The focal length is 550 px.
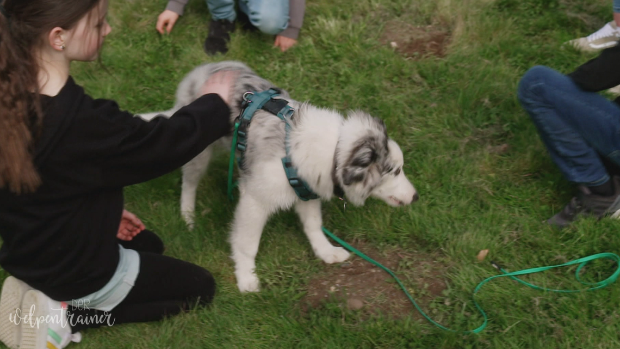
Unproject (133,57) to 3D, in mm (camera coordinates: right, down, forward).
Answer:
(-1649, -1093, 5113)

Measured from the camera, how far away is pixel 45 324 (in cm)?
273

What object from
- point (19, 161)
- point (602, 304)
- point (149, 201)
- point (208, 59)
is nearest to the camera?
point (19, 161)

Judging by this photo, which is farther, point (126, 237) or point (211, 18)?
point (211, 18)

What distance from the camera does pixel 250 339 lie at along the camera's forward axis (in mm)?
3084

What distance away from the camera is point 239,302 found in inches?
130

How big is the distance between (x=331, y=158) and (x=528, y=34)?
300 cm

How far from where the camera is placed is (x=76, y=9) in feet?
7.68

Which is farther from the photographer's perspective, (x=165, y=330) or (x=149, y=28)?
(x=149, y=28)

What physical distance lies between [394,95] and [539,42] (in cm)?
147

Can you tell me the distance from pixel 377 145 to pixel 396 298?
96 cm

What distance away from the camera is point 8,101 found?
223 centimetres

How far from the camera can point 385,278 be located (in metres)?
3.43

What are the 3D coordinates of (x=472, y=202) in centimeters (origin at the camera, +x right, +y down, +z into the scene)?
(113, 20, 383)

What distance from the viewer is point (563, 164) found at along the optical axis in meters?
3.52

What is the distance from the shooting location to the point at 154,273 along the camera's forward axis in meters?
3.05

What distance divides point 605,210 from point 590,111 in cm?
66

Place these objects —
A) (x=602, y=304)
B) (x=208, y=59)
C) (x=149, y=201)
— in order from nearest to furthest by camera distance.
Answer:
1. (x=602, y=304)
2. (x=149, y=201)
3. (x=208, y=59)

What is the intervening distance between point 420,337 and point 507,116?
2.12m

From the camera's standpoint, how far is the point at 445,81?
4.68m

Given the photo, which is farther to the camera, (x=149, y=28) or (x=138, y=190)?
(x=149, y=28)

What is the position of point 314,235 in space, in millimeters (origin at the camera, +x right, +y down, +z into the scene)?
(26, 399, 3593)

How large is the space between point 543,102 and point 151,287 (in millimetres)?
2598
